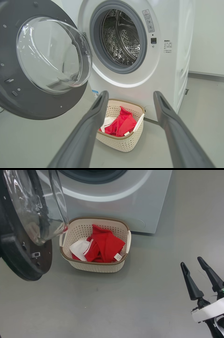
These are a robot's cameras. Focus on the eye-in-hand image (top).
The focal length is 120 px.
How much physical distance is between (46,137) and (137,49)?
0.76 m

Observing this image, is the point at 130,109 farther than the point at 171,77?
Yes

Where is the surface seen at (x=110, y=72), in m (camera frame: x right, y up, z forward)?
(-0.007, 0.061, 0.654)

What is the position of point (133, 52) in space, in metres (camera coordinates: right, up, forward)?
(0.101, 0.148, 0.554)

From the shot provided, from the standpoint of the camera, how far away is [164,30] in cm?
38.7

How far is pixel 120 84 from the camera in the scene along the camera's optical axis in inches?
25.11

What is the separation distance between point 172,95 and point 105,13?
1.499ft

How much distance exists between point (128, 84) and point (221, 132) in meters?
0.53

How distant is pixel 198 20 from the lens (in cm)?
71.5

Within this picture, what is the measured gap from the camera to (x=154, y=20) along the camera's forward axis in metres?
0.39

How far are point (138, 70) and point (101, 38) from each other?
0.25 metres

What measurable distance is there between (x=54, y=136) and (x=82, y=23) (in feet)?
2.21

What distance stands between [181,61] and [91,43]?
44.1 centimetres

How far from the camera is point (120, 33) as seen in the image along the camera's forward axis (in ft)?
1.84

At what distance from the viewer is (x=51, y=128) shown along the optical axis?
81.1 cm

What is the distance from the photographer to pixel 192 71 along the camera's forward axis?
905mm

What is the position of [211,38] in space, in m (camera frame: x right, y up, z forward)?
(0.668, 0.314, 0.708)

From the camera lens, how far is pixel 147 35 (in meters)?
0.45

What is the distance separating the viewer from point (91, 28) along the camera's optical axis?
58.2 cm

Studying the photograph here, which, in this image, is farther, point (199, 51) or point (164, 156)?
point (199, 51)

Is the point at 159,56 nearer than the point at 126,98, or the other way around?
the point at 159,56
